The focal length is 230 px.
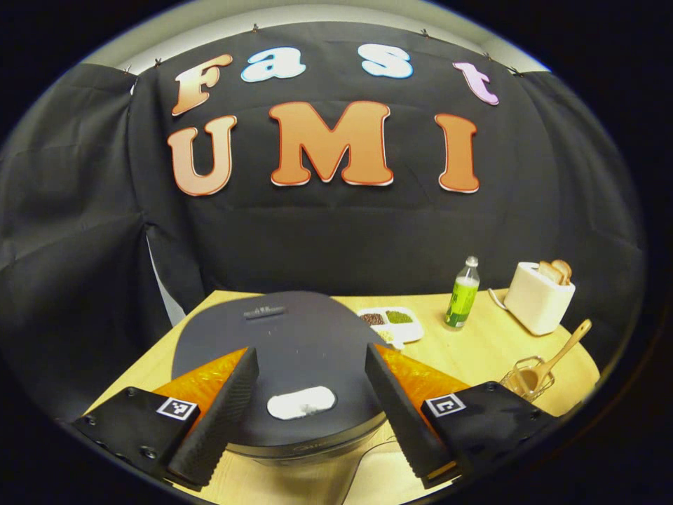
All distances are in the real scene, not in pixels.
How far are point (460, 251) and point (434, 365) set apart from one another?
46.3cm

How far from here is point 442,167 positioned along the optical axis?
598mm

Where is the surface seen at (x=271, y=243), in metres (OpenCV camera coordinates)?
(-0.212, -0.033, 0.711)

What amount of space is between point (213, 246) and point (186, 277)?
0.291 meters

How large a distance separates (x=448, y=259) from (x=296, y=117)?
0.704 metres

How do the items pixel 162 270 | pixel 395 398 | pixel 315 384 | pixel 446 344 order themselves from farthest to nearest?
pixel 162 270
pixel 446 344
pixel 315 384
pixel 395 398

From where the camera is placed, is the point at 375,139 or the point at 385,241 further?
the point at 385,241

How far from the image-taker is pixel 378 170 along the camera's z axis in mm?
607

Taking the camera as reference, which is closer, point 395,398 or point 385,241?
point 395,398

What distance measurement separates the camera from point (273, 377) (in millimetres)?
149

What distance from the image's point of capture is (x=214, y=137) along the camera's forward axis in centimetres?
57.0

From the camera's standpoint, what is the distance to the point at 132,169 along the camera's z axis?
0.586 meters

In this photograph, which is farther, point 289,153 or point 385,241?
point 385,241

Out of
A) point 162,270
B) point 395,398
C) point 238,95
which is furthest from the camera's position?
point 162,270

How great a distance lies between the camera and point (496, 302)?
0.594m

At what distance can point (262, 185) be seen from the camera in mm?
633

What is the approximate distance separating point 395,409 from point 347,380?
75 mm

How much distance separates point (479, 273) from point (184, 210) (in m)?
1.161

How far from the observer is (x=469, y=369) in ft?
1.118

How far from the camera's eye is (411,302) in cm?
66.2

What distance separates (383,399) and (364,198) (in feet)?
1.995

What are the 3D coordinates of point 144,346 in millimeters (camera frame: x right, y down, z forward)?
(-845, 489, 636)

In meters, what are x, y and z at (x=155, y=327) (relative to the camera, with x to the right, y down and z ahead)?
(-0.842, 0.407, 0.742)
